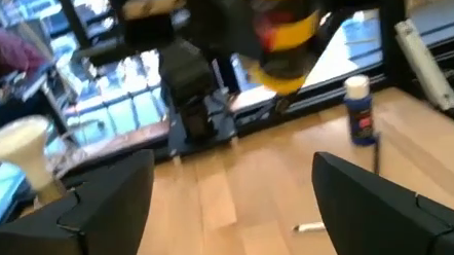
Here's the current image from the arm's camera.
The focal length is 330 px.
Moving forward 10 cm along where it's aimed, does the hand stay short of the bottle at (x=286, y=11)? No
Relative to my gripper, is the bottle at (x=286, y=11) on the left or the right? Right
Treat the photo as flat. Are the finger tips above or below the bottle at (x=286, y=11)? Below
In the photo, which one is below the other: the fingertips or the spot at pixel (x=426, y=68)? The fingertips
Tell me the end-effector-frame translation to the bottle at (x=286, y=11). Right: 2.6 cm; up: 4.5 cm; forward: 4.9 cm
